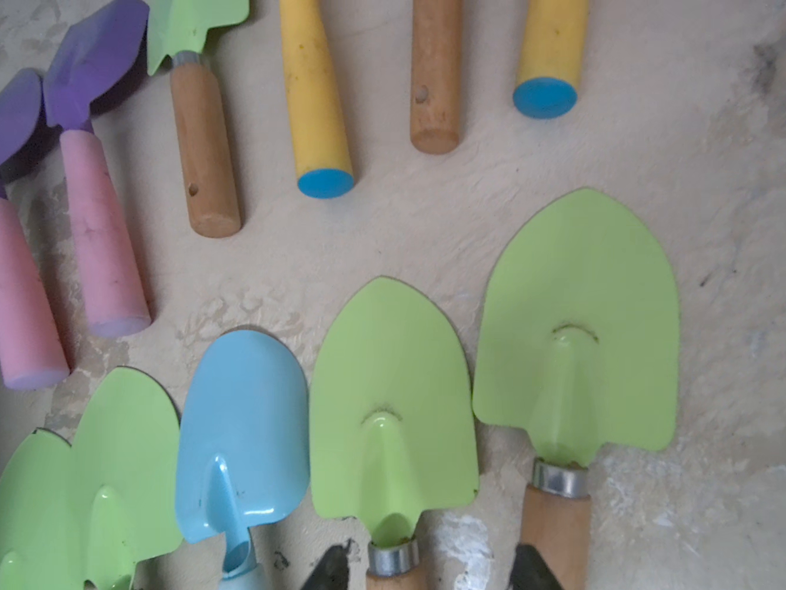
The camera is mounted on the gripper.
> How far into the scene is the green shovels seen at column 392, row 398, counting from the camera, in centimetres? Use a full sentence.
In camera coordinates, the green shovels seen at column 392, row 398 has a depth of 17.5cm.
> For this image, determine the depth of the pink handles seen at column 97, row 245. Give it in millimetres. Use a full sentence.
Measured from the camera, the pink handles seen at column 97, row 245 is 198mm away.
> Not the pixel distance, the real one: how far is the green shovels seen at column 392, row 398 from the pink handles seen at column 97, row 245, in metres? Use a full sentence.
Measured point to point, the green shovels seen at column 392, row 398 and the pink handles seen at column 97, row 245 are 0.167m apart.
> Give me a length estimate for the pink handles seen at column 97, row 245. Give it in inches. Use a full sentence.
Lengthwise, the pink handles seen at column 97, row 245 comes in at around 4.1in.
